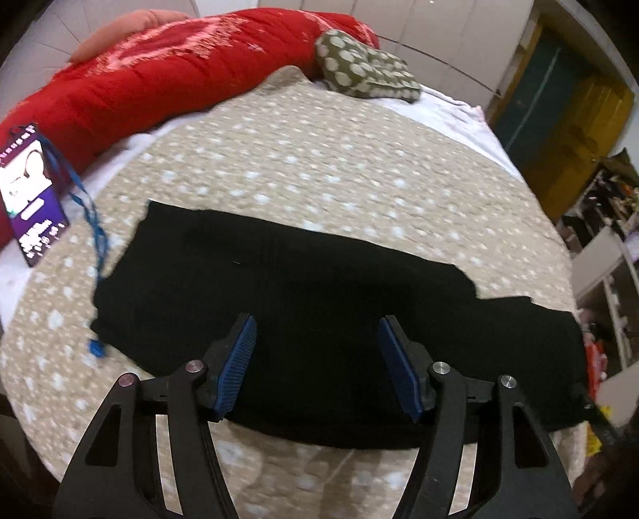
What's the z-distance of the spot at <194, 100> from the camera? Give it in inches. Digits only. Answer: 12.1
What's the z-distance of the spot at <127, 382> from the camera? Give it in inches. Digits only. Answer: 2.3
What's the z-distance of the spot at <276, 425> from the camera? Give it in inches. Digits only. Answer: 5.0
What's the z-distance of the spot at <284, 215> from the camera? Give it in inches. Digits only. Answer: 8.9
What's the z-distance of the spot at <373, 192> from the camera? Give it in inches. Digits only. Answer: 11.1
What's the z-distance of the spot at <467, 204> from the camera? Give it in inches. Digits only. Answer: 13.1
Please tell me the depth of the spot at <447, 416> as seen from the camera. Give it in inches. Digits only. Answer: 2.0
